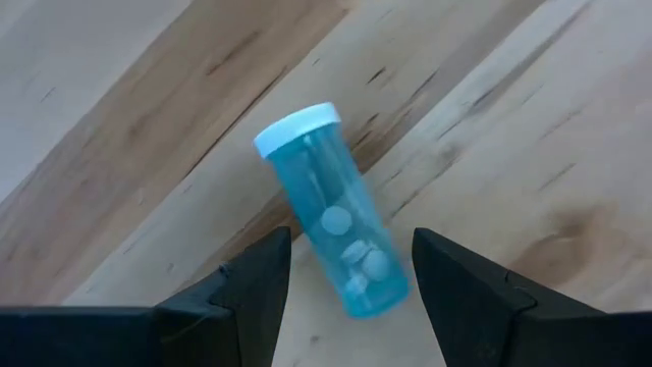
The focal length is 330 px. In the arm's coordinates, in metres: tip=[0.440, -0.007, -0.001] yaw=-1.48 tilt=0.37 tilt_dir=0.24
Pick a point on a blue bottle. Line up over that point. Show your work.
Blue bottle: pixel (335, 226)
Going straight down, the gripper lands at: (358, 243)
Error right in the image: about -0.007 m
Error up in the image: about 0.007 m
Image right, in the arm's axes = (cos(yaw), sin(yaw)) = (cos(-1.48), sin(-1.48)) = (0.091, -0.996)
Image up, in the arm's axes = (-sin(yaw), cos(yaw)) = (0.996, 0.091)
Move = error right * image right + error up * image up = -0.007 * (0.091, -0.996) + 0.007 * (0.996, 0.091) = (0.006, 0.008) m
New position = tip + move = (0.440, -0.007) + (0.006, 0.008) = (0.446, 0.001) m
Length of the move = sqrt(0.006^2 + 0.008^2) = 0.010 m
Lined up before the move (within 0.02 m)? 0.010 < 0.02, so yes
